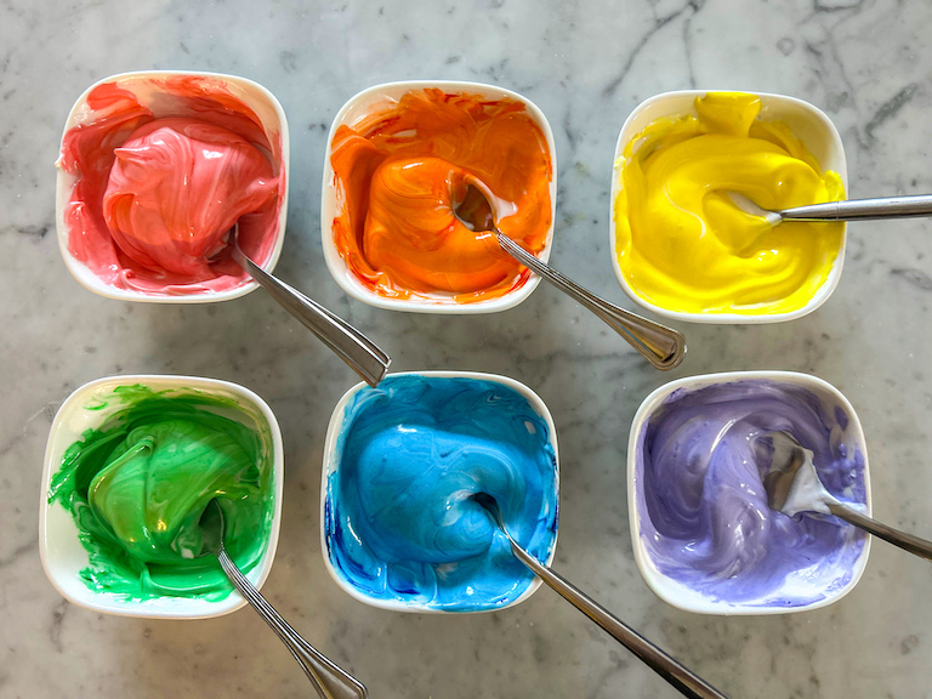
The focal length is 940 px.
The metal spoon seen at (607, 617) is how far from the camera, in cm? Roughly is fine. Write numbers in words. thirty-three centimetres
The white square bowl seen at (63, 523) — how wide is it in reality, in cm? Roughly is fine. Write numbers in words. ten centimetres
Edge to edge, how wide is the white ceramic dish seen at (635, 488), in cm? Roughly is fine. Write numbers in words. eleven centimetres
What's the camera depth reading for the white ceramic dish seen at (635, 488), in cm? Roughly is fine. Write numbers in words. thirty-eight centimetres
Give the depth of the white square bowl seen at (63, 523) relative to the camera. [cm] Roughly is fine. Write numbers in words. thirty-eight centimetres
